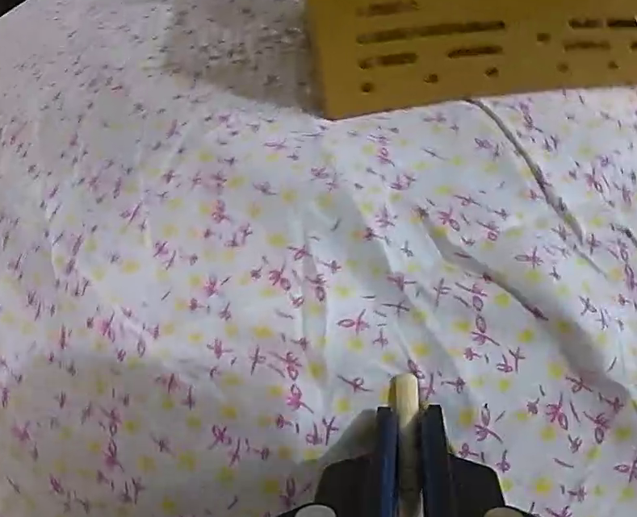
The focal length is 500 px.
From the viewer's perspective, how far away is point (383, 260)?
5.60 inches

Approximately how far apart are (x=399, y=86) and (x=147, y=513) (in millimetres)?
157

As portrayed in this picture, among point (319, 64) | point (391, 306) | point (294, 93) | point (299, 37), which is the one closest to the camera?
point (391, 306)

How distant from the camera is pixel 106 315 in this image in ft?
0.482

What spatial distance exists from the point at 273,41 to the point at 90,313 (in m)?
0.134

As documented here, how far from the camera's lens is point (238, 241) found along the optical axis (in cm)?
15.3

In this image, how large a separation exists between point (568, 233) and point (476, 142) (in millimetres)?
45

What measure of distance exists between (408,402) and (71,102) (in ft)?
0.649

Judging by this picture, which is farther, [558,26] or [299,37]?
[299,37]

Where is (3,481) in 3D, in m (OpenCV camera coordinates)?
(-0.105, 0.066, 0.126)

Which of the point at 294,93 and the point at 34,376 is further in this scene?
the point at 294,93

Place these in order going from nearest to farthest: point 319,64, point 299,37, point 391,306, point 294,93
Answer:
point 391,306 → point 319,64 → point 294,93 → point 299,37

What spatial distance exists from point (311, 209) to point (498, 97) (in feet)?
0.276

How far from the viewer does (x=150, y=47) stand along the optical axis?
0.708 feet

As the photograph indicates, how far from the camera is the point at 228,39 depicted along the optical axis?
210 millimetres

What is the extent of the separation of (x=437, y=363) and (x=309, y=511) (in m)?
0.059

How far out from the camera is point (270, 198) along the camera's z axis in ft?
0.523

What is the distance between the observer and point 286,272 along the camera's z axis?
5.72 inches

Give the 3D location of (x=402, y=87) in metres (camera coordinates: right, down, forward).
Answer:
(0.028, -0.061, 0.168)

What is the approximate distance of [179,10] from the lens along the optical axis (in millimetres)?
231

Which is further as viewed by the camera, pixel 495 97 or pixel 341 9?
pixel 495 97

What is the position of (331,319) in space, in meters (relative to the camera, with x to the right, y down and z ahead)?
(0.003, 0.017, 0.136)

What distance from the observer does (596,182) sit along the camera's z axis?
0.147 meters
